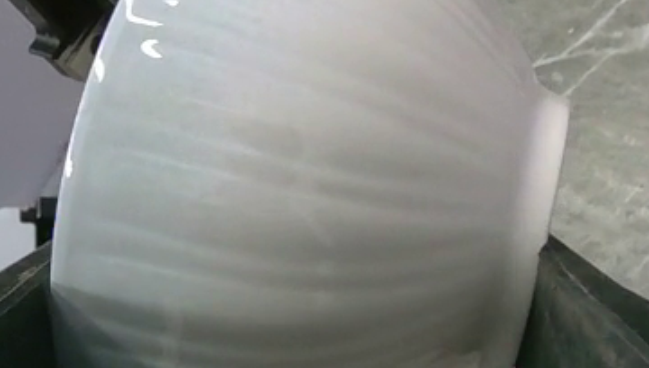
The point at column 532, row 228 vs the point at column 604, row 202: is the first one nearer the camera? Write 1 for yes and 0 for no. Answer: 1
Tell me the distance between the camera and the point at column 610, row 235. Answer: approximately 39.5 cm
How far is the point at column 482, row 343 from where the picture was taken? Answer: approximately 12.4 cm
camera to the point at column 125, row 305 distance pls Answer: approximately 10.6 cm
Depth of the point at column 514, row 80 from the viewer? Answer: approximately 12.3 cm
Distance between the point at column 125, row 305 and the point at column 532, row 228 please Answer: approximately 6.1 cm
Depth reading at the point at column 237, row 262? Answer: approximately 10.3 cm
